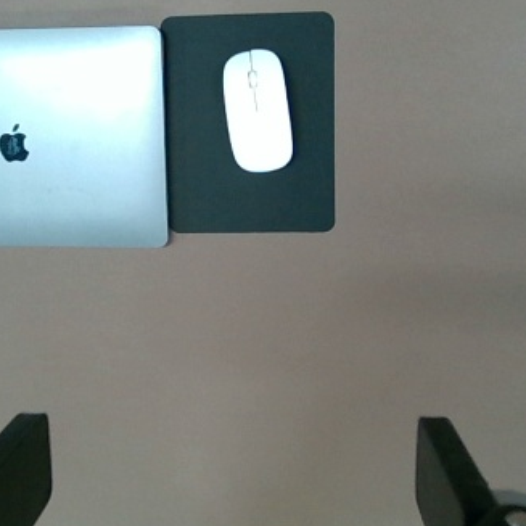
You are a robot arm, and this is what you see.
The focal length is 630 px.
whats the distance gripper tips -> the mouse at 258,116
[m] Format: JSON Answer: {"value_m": 0.439}
